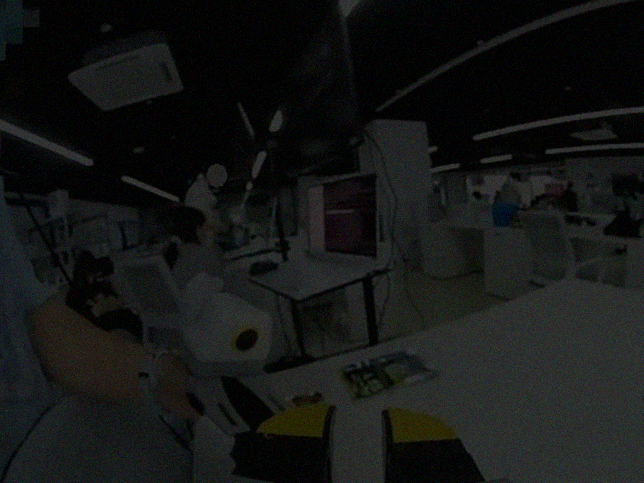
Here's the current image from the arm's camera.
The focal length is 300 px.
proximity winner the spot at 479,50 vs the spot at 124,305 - The spot at 124,305
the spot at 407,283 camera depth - 12.0 ft
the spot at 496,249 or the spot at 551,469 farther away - The spot at 496,249
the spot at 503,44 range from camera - 7.1 ft
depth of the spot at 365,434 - 1.1 ft
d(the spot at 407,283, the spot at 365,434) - 11.4 ft
